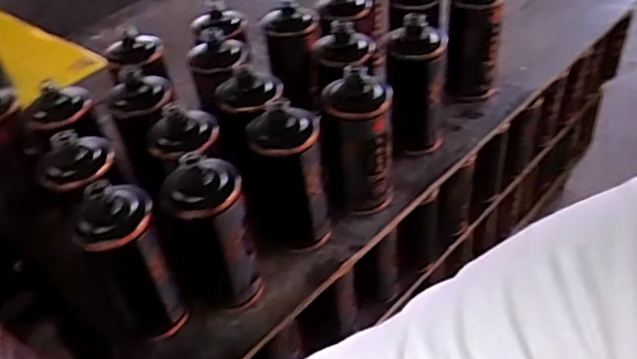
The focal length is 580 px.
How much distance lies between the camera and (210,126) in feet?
2.188

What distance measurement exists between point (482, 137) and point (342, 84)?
290 mm

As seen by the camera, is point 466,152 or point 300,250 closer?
point 300,250

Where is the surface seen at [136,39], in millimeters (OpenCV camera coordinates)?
(-258, -198, 822)

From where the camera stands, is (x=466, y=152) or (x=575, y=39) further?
(x=575, y=39)

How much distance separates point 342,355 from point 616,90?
5.862 feet

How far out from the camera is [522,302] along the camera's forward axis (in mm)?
193

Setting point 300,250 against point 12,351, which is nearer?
point 12,351

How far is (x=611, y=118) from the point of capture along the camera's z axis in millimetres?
1646

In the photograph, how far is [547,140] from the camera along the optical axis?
3.691 ft

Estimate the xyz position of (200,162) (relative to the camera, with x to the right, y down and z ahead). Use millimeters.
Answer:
(-115, -16, 568)

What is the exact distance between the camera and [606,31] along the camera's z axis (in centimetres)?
105.9

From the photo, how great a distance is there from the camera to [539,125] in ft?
3.444

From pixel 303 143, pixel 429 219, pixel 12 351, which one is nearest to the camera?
pixel 12 351

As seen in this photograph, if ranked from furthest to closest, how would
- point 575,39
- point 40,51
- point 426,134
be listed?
point 40,51 → point 575,39 → point 426,134

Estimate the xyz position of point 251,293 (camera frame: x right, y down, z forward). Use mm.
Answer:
(-76, 129, 658)

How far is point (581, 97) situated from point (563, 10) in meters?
0.179

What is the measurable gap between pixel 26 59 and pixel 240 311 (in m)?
0.985

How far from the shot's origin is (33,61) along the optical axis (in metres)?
1.329

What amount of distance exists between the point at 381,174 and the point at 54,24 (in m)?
2.127

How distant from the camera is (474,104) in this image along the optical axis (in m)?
0.916

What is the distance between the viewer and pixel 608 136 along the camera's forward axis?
5.312 ft

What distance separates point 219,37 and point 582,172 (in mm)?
1167
